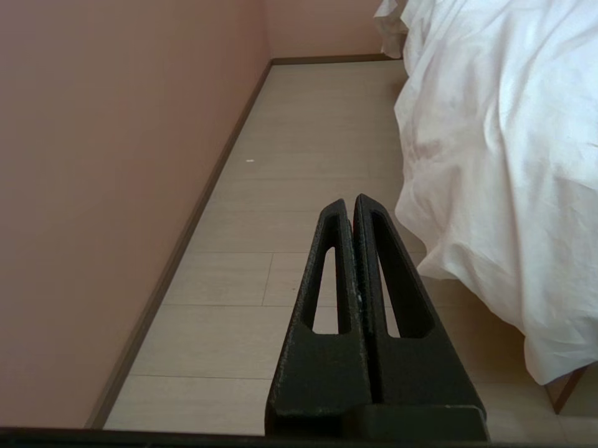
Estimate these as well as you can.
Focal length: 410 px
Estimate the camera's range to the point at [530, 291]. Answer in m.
0.382 m
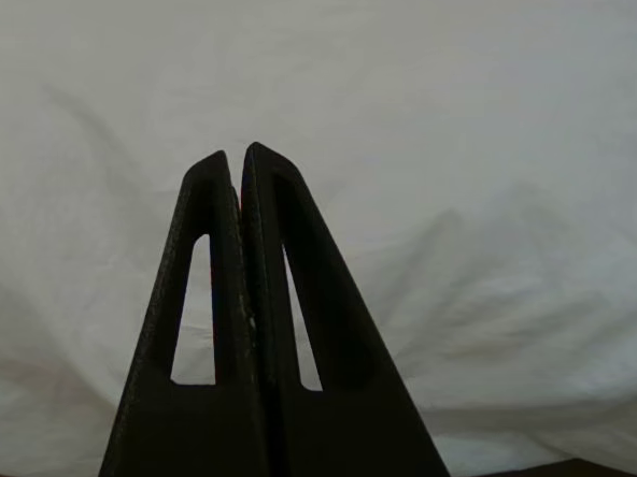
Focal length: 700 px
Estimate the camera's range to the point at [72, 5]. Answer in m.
0.373 m
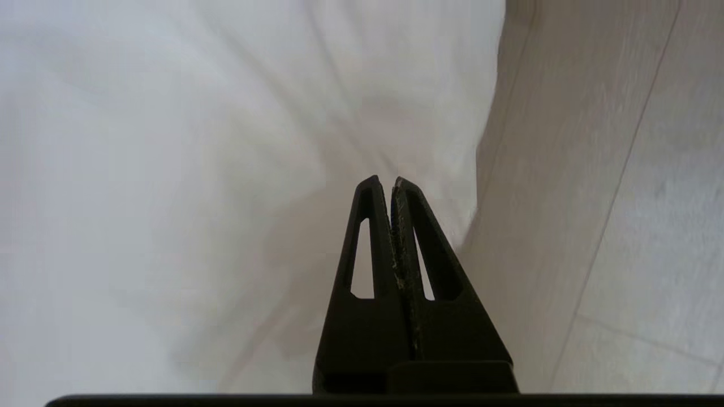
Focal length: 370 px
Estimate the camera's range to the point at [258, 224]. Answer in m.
0.191 m
